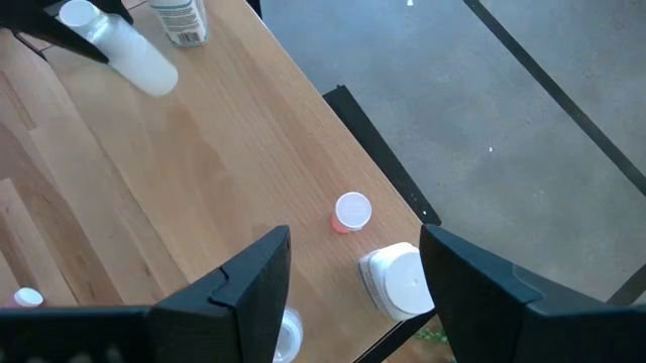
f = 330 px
Query: A crop window is centered on the white cap near (353, 210). To re-center it on the white bottle near (137, 61), which way should it slide, right or left?
Result: left
Query: In standard image coordinates, is the x value of the white bottle near (137, 61) greater than half the image width?
Result: no
Query: If the photo were rotated 90 degrees clockwise, which would be further right: the white bottle near (137, 61) or the white cap near (353, 210)?
Result: the white bottle
